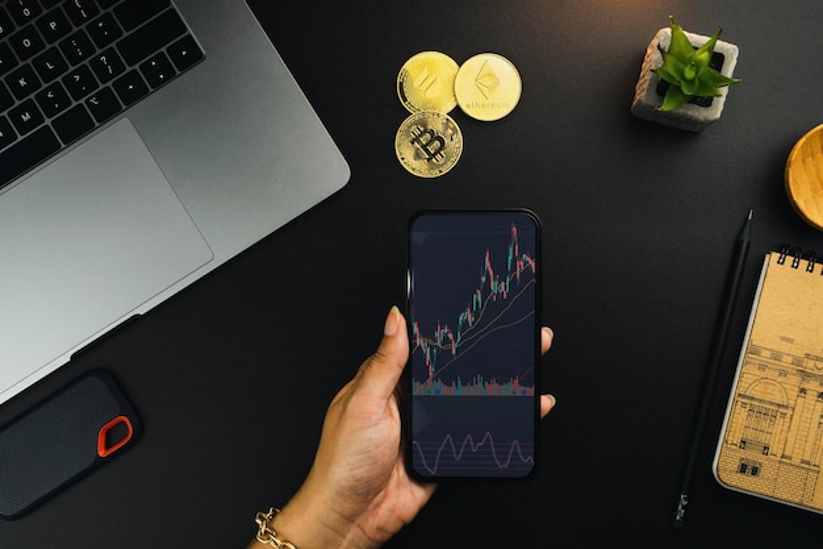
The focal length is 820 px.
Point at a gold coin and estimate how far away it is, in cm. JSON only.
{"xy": [429, 144], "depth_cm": 47.6}
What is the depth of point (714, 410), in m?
0.475
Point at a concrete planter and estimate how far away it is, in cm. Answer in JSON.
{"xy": [689, 109], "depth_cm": 44.6}
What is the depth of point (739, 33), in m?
0.476
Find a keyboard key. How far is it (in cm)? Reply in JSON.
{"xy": [151, 37], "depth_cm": 45.0}
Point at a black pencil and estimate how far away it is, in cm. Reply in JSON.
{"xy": [714, 365], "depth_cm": 47.1}
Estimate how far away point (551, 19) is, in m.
0.479
